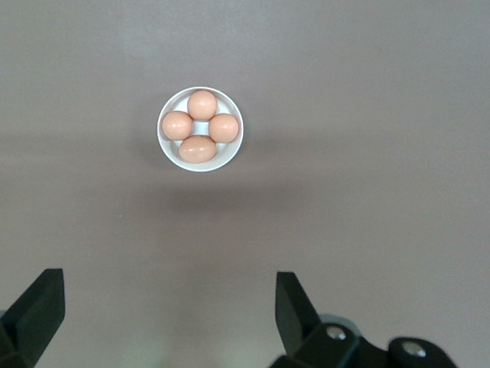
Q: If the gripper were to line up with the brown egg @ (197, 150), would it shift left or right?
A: right
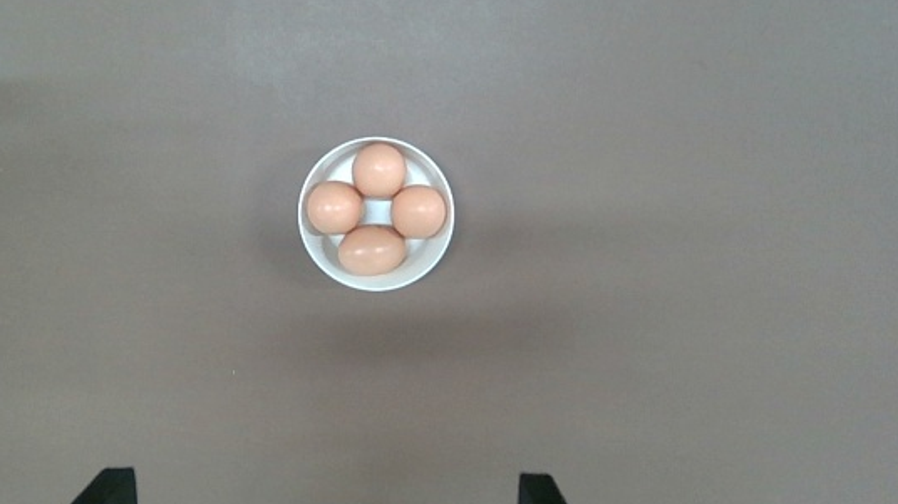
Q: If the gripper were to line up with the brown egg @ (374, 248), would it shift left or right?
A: right
